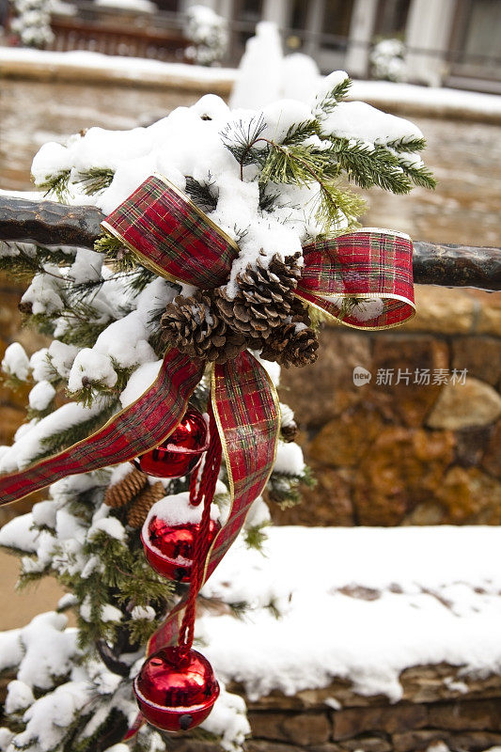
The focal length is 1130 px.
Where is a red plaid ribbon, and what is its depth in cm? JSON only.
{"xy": [241, 457], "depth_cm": 95.2}
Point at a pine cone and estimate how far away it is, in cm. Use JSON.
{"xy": [260, 297], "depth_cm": 89.8}
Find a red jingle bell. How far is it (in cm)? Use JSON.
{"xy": [176, 689], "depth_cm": 104.0}
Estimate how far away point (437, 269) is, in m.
1.057
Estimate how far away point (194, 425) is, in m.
1.027
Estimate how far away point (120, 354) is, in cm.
99.3
